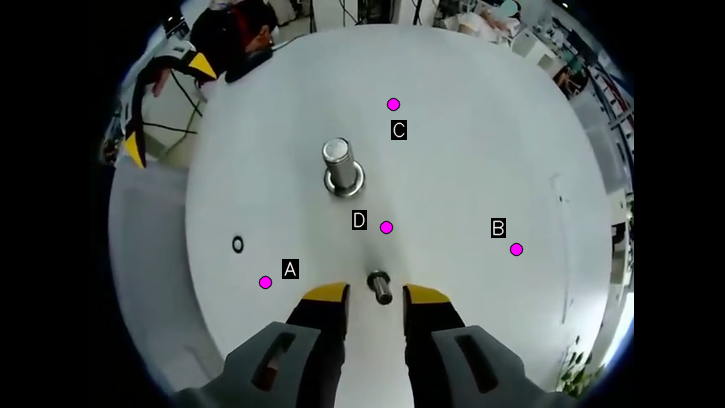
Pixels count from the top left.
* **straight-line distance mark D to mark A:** 135 mm
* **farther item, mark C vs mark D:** mark C
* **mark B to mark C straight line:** 232 mm
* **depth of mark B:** 159 mm
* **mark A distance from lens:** 151 mm
